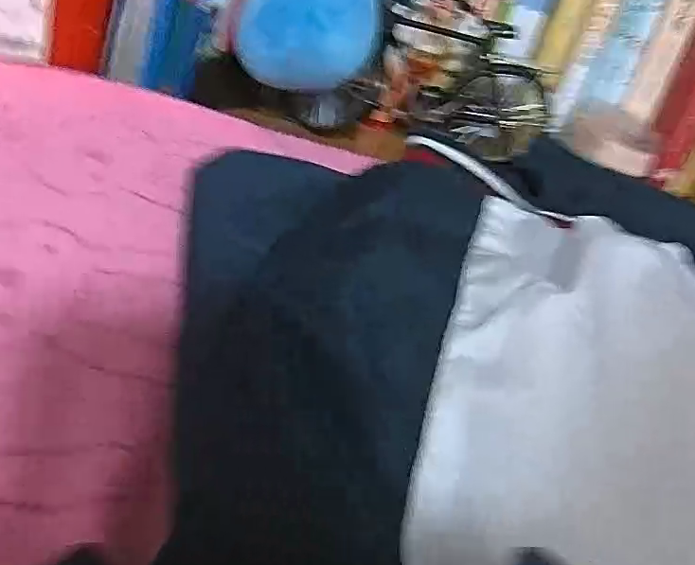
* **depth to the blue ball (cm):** 33.0
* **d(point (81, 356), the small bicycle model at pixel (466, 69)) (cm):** 29.7
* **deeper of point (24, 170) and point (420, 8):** point (420, 8)
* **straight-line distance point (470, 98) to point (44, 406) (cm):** 31.5
